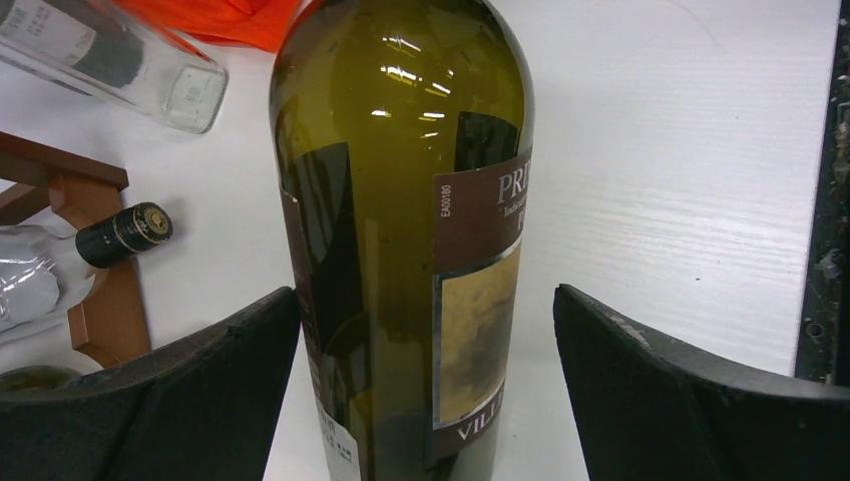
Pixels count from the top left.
Working leftmost-first in the camera view, which should be grasped before the other, the black cap at <136, 229> or the bottle at <402, 102>?

The black cap.

If we cropped this photo down to only its right half, would the black cap at <136, 229> still be in it?

No.

